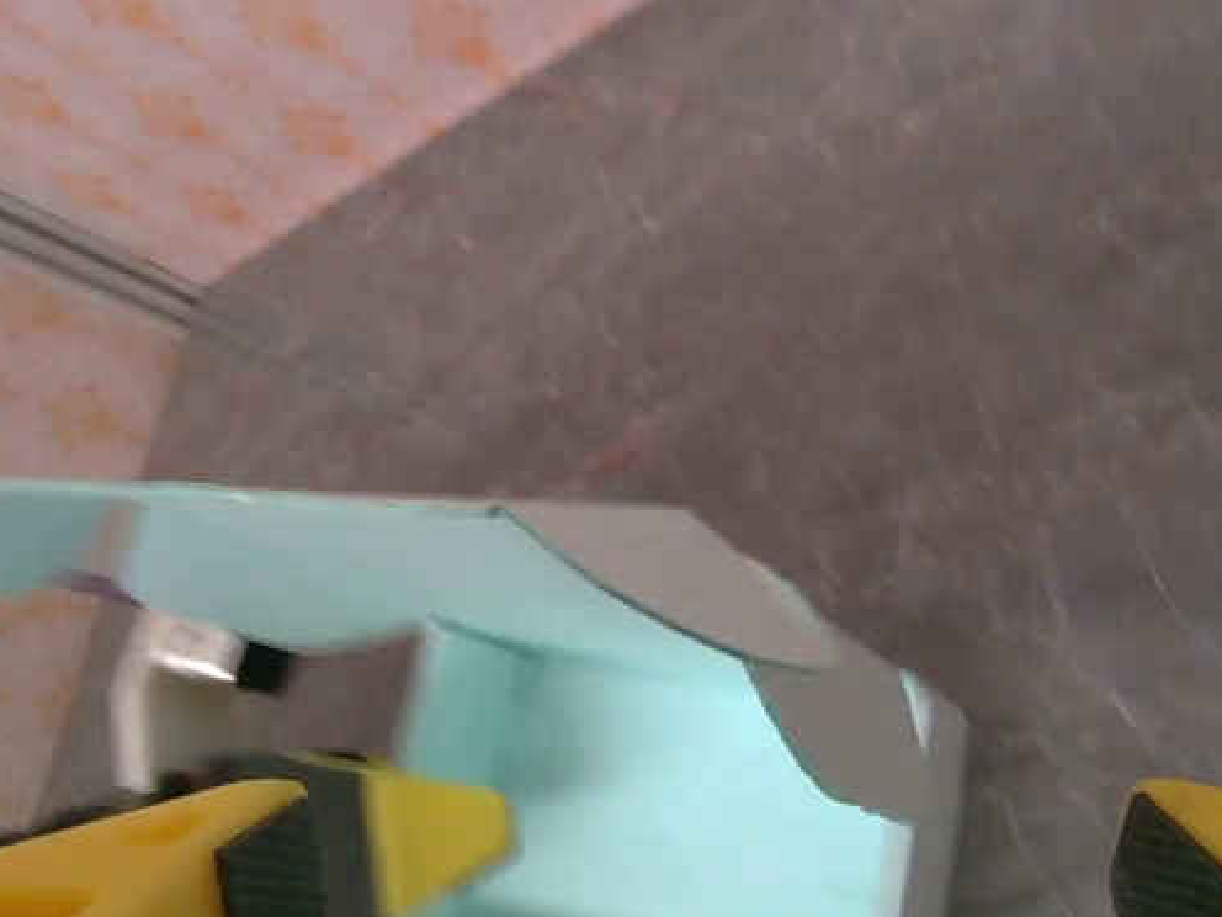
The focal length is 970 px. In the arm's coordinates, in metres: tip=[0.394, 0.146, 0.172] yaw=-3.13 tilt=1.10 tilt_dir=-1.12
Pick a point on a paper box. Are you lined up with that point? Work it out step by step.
Paper box: at (732, 785)
Going straight down, the gripper lands at: (1194, 901)
Offset right in the image ~ -0.113 m
Offset up in the image ~ 0.034 m
Image right, in the arm's axes = (cos(yaw), sin(yaw)) = (cos(-3.13), sin(-3.13)) = (-1.000, -0.012)
Image up, in the arm's axes = (-sin(yaw), cos(yaw)) = (0.012, -1.000)
Move = offset right * image right + offset up * image up = -0.113 * (-1.000, -0.012) + 0.034 * (0.012, -1.000) = (0.113, -0.033) m
New position = tip + move = (0.394, 0.146) + (0.113, -0.033) = (0.507, 0.113) m
Length of the move = sqrt(0.113**2 + (-0.033)**2) = 0.118 m
Lined up (within 0.02 m)? 0.118 >= 0.02, so no
